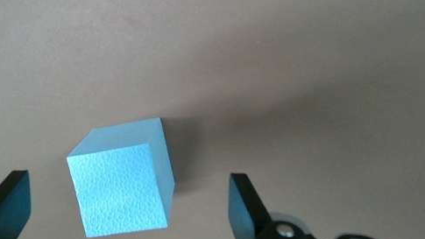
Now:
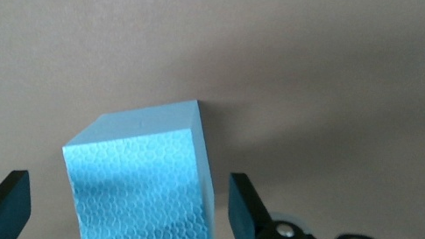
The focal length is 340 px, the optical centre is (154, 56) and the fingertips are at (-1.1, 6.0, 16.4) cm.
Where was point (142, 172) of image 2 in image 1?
[119, 171]
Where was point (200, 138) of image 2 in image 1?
[160, 145]
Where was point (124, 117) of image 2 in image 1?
[108, 132]
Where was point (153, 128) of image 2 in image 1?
[126, 142]
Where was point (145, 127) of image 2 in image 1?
[121, 141]
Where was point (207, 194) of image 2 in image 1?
[161, 184]
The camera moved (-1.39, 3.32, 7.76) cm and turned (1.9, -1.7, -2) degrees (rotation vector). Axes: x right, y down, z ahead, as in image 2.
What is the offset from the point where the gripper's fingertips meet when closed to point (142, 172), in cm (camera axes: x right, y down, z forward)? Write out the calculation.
Match in image 1: (119, 171)
Lens distortion: small
Corrected for the turn = (119, 171) rotated by (-1.9, 1.7, 2) degrees = (125, 182)
Parallax in x = 125 - 142 = -17 px
Pixels from centre = 125 - 154 = -29 px
Depth = (focal length × move right - pixels from centre × move ahead) / parallax = (340 × (-1.39) - (-29) × 7.76) / (-17) = (-472.6 - (-225.04)) / (-17) = -247.56 / (-17) = 14.6 cm
Right of the camera = (x - centre x) × depth / focal length = (142 - 154) × 14.6 / 340 = -0.5 cm
Down from the camera = (y - centre y) × depth / focal length = (172 - 56) × 14.6 / 340 = 5.0 cm
From the fingertips = (right, down, depth) - fingertips = (-0.5, 5.0, 14.6) - (-1.1, 6.0, 16.4) = (0.6, -1.0, -1.8) cm
Would the fingertips close on that exact spot? maybe
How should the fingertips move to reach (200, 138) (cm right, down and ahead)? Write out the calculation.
Match in image 1: (160, 145)
Lens distortion: small
Corrected for the turn = (160, 145) rotated by (-1.9, 1.7, 2) degrees = (167, 158)
Parallax in x = 167 - 200 = -33 px
Pixels from centre = 167 - 154 = 13 px
Depth = (focal length × move right - pixels from centre × move ahead) / parallax = (340 × (-1.39) - 13 × 7.76) / (-33) = (-472.6 - 100.88) / (-33) = -573.48 / (-33) = 17.4 cm
Right of the camera = (x - centre x) × depth / focal length = (200 - 154) × 17.4 / 340 = 2.4 cm
Down from the camera = (y - centre y) × depth / focal length = (138 - 56) × 17.4 / 340 = 4.2 cm
From the fingertips = (right, down, depth) - fingertips = (2.4, 4.2, 17.4) - (-1.1, 6.0, 16.4) = (3.5, -1.8, 1.0) cm
Would the fingertips close on that exact spot? maybe
